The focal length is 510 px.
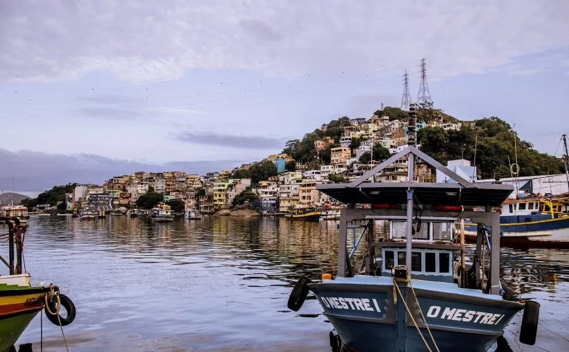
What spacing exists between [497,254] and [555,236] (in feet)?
118

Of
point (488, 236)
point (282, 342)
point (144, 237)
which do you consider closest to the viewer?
point (282, 342)

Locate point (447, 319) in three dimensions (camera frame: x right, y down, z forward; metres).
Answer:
(3.42, 3.00, 10.58)

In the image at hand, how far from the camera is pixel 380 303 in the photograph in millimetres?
10719

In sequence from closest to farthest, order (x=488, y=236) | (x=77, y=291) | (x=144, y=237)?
(x=488, y=236) → (x=77, y=291) → (x=144, y=237)

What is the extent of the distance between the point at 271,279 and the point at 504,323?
16387 millimetres

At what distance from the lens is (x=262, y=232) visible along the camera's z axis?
71.0m

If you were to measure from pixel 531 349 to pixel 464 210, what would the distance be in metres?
4.89

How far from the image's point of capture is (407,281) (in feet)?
33.7

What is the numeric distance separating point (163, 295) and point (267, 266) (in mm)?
10745

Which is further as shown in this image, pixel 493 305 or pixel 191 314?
pixel 191 314

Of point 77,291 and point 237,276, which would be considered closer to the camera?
point 77,291

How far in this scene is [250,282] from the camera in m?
25.8

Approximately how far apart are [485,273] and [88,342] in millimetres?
13271

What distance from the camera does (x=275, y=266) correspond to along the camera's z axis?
32.1 m

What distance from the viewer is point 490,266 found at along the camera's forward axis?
1260 centimetres

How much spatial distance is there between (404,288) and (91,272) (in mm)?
24349

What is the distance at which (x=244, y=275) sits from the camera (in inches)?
1115

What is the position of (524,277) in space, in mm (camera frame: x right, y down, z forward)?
(12784, 5430, 26984)

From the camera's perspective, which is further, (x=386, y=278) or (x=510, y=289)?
(x=510, y=289)

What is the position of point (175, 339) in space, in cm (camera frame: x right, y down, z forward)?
(-325, 490, 1511)

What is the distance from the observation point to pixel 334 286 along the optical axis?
11273 millimetres

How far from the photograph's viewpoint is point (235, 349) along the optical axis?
1425 cm
